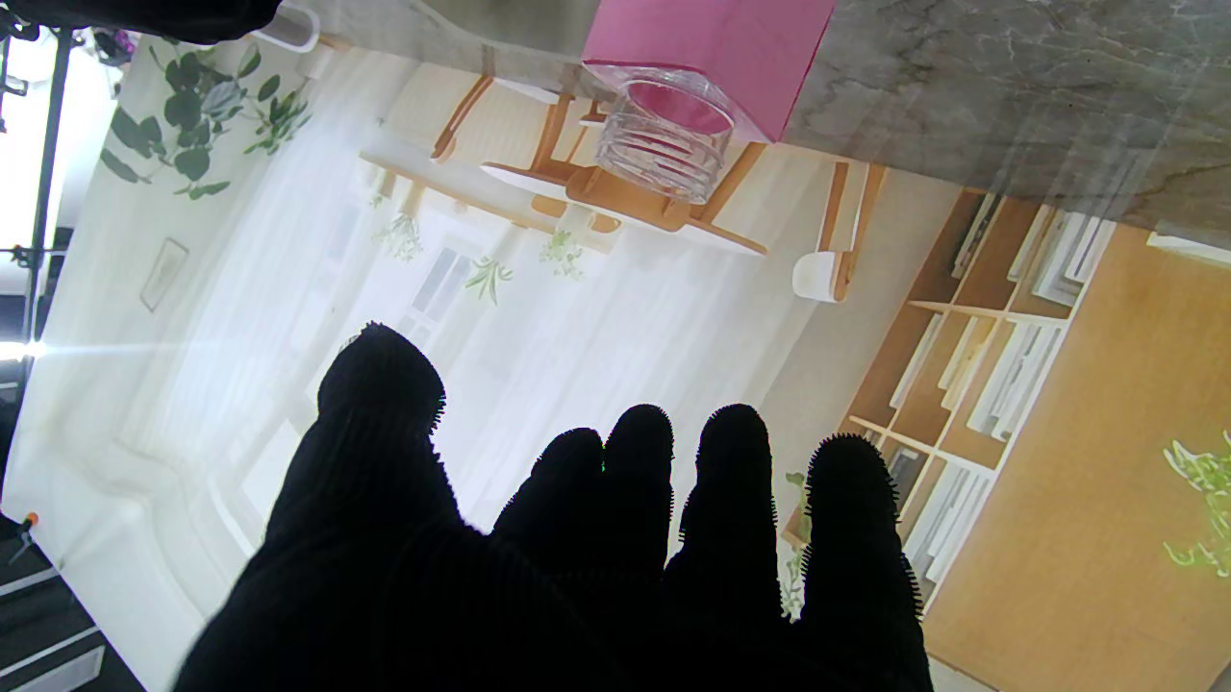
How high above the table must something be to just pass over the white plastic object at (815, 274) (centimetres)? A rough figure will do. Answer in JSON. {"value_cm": 13}
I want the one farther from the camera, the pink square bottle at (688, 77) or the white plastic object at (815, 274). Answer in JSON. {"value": "white plastic object"}
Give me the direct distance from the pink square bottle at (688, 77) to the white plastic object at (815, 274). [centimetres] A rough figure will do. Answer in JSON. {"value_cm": 36}
